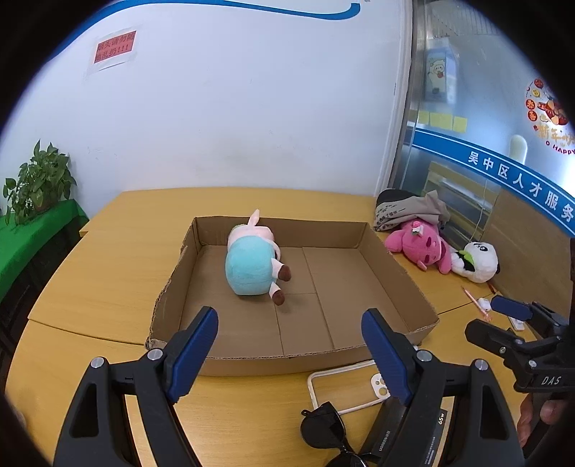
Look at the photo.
Verify: point 458,193 has smaller depth from the camera than point 202,352. Answer yes or no. No.
Which is the far one, point 379,274 or point 240,124? Point 240,124 is deeper.
depth from camera for point 201,252
Round it. The depth is 0.50 metres.
